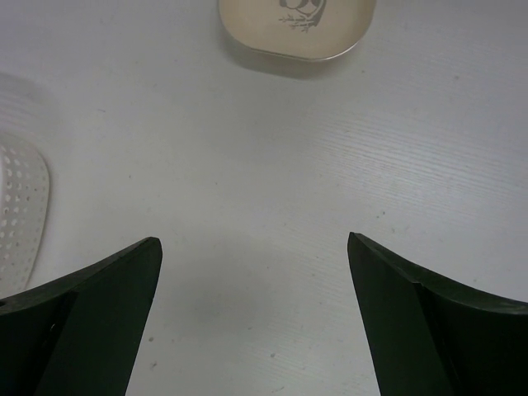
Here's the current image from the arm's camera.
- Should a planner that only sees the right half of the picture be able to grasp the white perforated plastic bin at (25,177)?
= no
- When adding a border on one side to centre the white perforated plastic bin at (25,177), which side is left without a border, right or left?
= right
